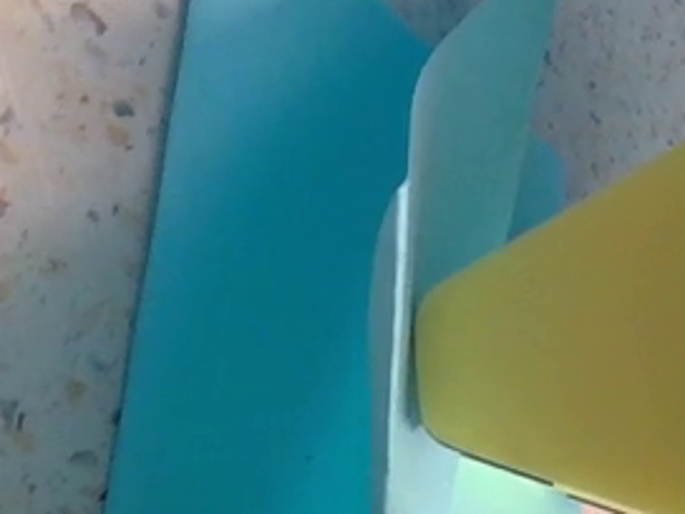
Q1. distance camera the sheet at (x=265, y=374)
Reply in plain English.
A1. 12.4 centimetres from the camera.

Q2. What's farther from the viewpoint: the spot at pixel (x=122, y=490) or the spot at pixel (x=630, y=127)? Reply in plain English.
A2. My answer is the spot at pixel (x=630, y=127).

Q3. So how far away from us is the spot at pixel (x=84, y=147) in this picture? Reply in plain English.
A3. It's 11.1 centimetres away.

Q4. distance from camera to the spot at pixel (x=358, y=134)? Reply in plain English.
A4. 14.8 centimetres or so.

Q5. How far does the camera sit from the spot at pixel (x=537, y=401)? Reply in plain English.
A5. The camera is 8.6 centimetres from the spot at pixel (x=537, y=401).

Q6. How far back from the lens is the spot at pixel (x=328, y=132)? Reply in plain English.
A6. I'd estimate 14.3 centimetres.

